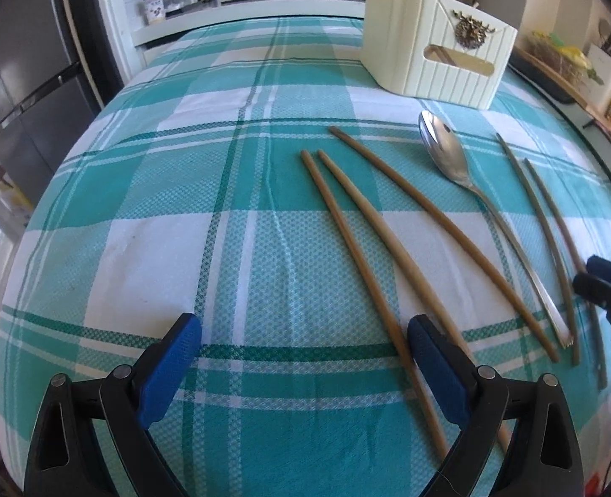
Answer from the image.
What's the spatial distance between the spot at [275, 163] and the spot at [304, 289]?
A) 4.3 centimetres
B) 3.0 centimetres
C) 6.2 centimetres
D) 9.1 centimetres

D)

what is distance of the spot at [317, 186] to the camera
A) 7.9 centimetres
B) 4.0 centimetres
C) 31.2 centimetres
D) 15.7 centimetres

D)

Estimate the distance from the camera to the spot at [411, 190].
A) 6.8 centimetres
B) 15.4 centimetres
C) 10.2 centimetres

B)

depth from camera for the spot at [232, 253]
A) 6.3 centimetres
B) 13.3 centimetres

B)

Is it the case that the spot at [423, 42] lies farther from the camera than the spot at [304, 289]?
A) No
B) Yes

B)

